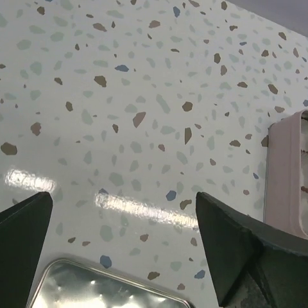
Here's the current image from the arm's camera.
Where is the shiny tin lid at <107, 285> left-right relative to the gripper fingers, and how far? 2.4 centimetres left
